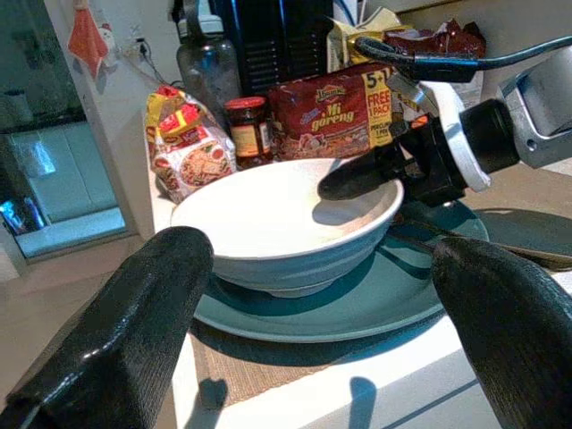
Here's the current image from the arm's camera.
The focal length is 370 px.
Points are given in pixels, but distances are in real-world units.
measured distance pixel column 238, row 416 to pixel column 336, row 374 ... 0.053 m
pixel column 238, row 416 depth ... 0.174 m
depth order pixel column 331, row 414 vs pixel column 351, row 25 - farther ... Pixel column 351, row 25
foreground pick, pixel column 165, row 333 vs pixel column 382, row 390 ... Pixel column 165, row 333
pixel column 550, row 142 camera depth ... 0.204 m
pixel column 336, row 374 camera depth ... 0.187 m
Distance (pixel column 331, row 414, pixel column 165, row 333) ... 0.128 m
